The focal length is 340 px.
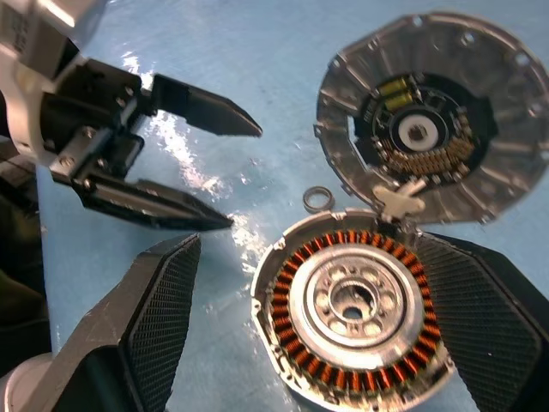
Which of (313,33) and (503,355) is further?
(313,33)

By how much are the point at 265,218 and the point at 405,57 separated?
0.442 ft

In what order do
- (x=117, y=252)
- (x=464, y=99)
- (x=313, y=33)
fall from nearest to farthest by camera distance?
(x=464, y=99)
(x=117, y=252)
(x=313, y=33)

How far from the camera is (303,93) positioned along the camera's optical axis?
307 mm

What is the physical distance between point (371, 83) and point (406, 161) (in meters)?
0.041

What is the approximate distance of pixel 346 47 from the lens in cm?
13.9

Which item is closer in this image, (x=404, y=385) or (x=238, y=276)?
(x=404, y=385)

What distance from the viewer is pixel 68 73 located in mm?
181

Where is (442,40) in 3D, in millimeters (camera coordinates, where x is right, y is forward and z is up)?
(61, 119, 58)

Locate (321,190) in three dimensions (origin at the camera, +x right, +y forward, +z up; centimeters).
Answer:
(3.6, 24.0, 1.0)

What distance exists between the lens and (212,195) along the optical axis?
0.253 metres

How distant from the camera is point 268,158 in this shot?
0.266 m

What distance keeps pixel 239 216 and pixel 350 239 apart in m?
0.085

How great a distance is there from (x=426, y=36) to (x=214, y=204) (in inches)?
6.67

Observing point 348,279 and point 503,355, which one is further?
point 348,279

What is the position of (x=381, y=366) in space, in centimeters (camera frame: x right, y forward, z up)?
(4.8, 14.4, -6.9)

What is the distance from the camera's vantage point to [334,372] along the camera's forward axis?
0.478 feet

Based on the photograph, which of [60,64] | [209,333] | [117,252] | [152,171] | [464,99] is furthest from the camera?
[152,171]

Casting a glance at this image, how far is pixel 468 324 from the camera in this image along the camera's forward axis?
0.078 meters

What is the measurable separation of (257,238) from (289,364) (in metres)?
0.092

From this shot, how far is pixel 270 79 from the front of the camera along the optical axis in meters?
0.329

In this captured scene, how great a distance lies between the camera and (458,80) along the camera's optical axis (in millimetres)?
125

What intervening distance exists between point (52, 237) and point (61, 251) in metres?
0.020
